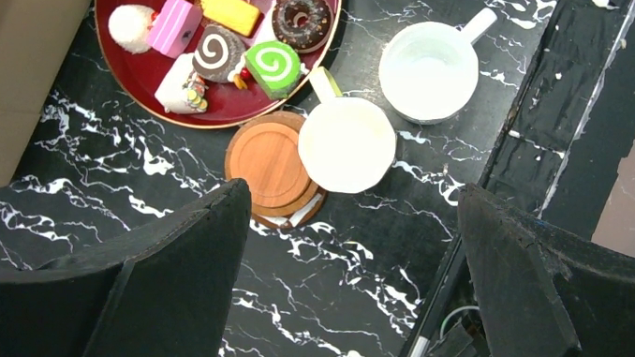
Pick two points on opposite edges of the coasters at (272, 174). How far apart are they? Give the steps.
Actual size ≈ 12.5 cm
Opposite edges: (256, 118), (288, 227)
Size in pixels = √((288 - 256)² + (227 - 118)²) = 114 px
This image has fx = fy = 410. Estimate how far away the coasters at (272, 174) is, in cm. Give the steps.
Distance from the camera = focal length · actual size / size in pixels = 410 · 12.5 / 114 = 45.0 cm
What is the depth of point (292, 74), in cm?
42.7
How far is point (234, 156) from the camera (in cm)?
43.1
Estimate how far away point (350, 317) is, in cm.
44.9
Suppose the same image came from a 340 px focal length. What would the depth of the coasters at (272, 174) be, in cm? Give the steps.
Distance from the camera = focal length · actual size / size in pixels = 340 · 12.5 / 114 = 37.3 cm
